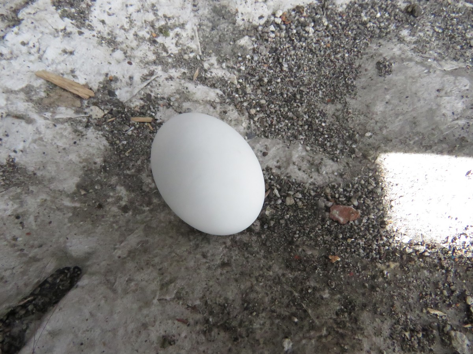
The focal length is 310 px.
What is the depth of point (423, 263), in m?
0.100
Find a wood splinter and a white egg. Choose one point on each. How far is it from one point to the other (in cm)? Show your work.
Wood splinter: at (66, 84), depth ~ 10.6 cm
White egg: at (207, 174), depth ~ 8.4 cm
Gap across the image ~ 5.9 cm
Depth gap = 10.6 - 8.4 = 2.2 cm
Straight-line distance = sqrt(gap across the image**2 + depth gap**2) = sqrt(5.9**2 + 2.2**2) = 6.3 cm
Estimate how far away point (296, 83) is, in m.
0.126
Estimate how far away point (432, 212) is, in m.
0.105
